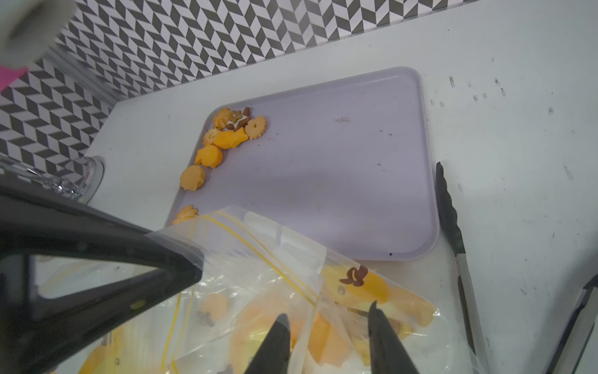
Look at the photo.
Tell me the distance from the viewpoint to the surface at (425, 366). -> ~18.9cm
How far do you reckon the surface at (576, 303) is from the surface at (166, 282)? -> ~29.5cm
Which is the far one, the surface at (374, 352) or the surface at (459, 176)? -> the surface at (459, 176)
